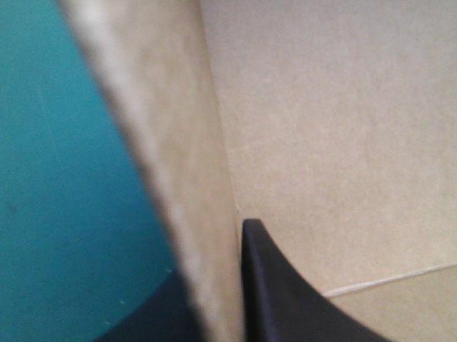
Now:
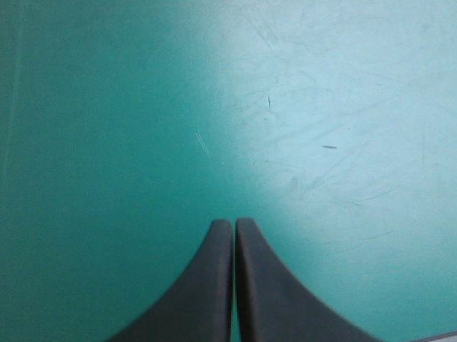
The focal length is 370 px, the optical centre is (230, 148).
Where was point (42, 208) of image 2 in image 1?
out of view
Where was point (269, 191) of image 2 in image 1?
out of view
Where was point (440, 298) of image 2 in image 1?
out of view
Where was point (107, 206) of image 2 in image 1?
out of view
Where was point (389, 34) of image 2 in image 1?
out of view
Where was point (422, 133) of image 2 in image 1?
out of view
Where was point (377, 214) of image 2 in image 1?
out of view
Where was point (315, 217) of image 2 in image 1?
out of view
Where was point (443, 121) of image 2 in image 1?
out of view
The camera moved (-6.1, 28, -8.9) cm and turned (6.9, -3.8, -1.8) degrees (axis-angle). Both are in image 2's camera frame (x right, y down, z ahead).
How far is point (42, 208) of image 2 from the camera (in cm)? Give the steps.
Same point in image 1: out of view, so can't triangulate
Depth ≈ 26.4 cm
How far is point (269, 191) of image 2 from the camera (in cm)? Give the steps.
Same point in image 1: out of view, so can't triangulate
Depth ≈ 25.2 cm
